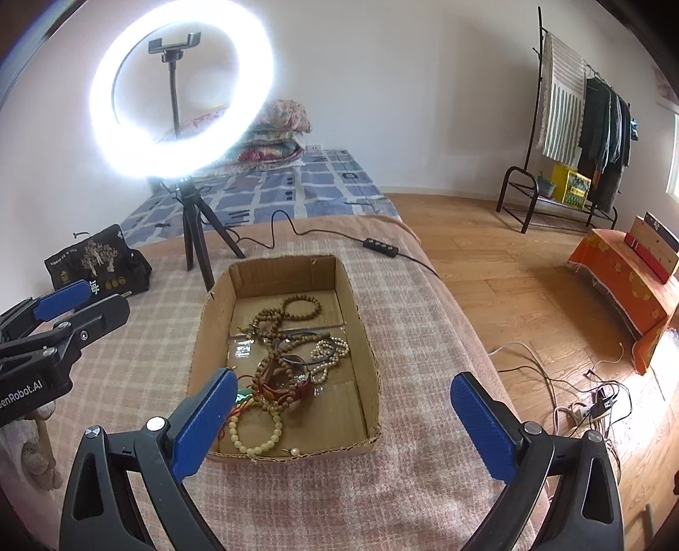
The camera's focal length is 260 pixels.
> In the actual world, point (222, 480) is how far from point (327, 185)?
34.8 inches
> 8 inches: is point (218, 303) farther than that from the camera?
Yep
> Point (218, 303) to point (424, 232), how far?
45.9 inches
> Which of point (467, 310) and point (262, 226) is the camera farther from?
Point (467, 310)
